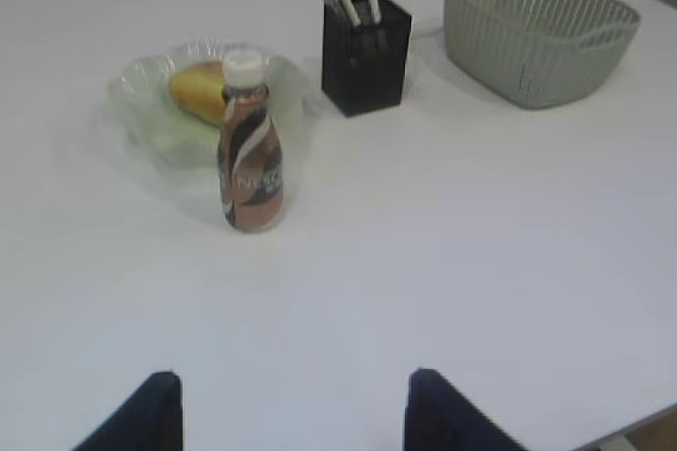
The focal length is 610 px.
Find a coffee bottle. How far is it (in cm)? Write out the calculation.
Pixel: (249, 149)
Edges: (245, 49), (252, 230)
Apparent size = √((252 - 245)² + (230 - 49)²) = 181 px
True size ≈ 15.9 cm
Distance from the camera = focal length × true size / apparent size = 610 × 15.9 / 181 = 53.6 cm
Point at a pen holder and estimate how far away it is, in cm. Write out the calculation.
Pixel: (364, 56)
Edges: (324, 54), (407, 56)
Apparent size = √((407 - 324)² + (56 - 54)²) = 83 px
True size ≈ 9.4 cm
Distance from the camera = focal length × true size / apparent size = 610 × 9.4 / 83 = 69.1 cm
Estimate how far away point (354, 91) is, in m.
0.683
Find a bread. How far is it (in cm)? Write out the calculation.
Pixel: (196, 86)
Edges: (195, 64), (198, 115)
Apparent size = √((198 - 195)² + (115 - 64)²) = 51 px
True size ≈ 5.5 cm
Distance from the camera = focal length × true size / apparent size = 610 × 5.5 / 51 = 65.8 cm
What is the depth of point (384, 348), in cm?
47.0
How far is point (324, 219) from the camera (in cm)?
57.7
